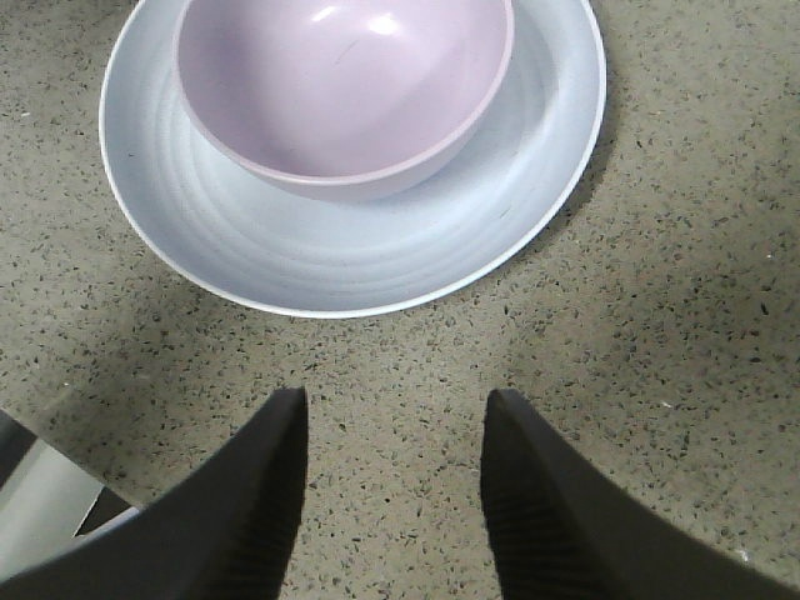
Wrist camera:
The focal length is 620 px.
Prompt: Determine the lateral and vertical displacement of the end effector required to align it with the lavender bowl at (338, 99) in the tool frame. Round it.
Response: Roughly 1 in to the left and 2 in up.

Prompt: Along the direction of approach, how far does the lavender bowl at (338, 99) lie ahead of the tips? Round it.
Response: About 8 in.

